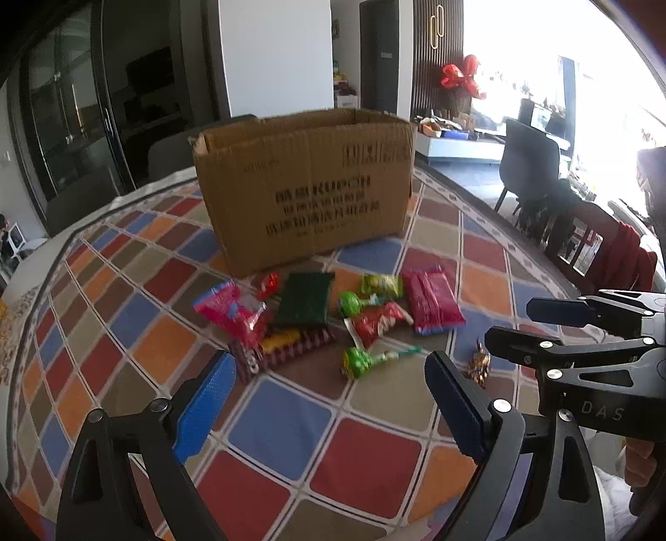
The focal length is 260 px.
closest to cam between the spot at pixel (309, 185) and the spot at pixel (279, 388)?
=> the spot at pixel (279, 388)
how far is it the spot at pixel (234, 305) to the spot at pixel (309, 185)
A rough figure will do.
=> 13 cm
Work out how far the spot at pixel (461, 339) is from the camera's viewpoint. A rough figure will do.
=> 22 cm
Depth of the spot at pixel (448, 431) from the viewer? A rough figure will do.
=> 16 cm
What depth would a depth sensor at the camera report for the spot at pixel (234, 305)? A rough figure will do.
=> 22 cm
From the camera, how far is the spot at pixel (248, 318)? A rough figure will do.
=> 22 cm
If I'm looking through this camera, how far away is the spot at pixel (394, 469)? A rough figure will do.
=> 15 cm
